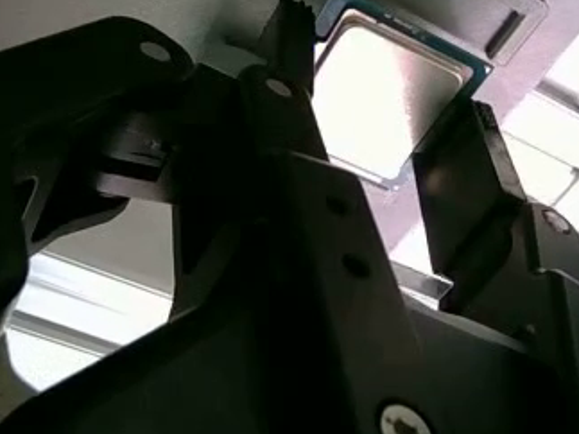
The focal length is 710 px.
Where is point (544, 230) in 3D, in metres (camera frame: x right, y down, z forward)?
(0.044, 0.002, 0.120)

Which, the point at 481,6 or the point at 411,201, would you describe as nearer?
the point at 481,6

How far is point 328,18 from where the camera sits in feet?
0.48

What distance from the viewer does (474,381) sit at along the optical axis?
8.5 centimetres

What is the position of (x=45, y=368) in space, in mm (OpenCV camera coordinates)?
(-88, 54, 269)

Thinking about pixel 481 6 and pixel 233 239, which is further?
pixel 481 6

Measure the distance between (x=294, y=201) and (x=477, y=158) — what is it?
0.224 feet

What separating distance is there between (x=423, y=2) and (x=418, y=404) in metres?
0.10

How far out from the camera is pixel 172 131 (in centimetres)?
11.3

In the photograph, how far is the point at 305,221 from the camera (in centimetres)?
8.8

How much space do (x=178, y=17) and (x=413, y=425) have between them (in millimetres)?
123

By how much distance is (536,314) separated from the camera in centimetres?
10.0

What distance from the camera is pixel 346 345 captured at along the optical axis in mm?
73

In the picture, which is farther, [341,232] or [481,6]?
[481,6]

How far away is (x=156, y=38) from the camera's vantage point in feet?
0.39

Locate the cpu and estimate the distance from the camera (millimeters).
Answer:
(380,88), 158 millimeters

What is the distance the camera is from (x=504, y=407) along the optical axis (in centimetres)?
8.3

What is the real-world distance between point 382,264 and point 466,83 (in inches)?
3.14
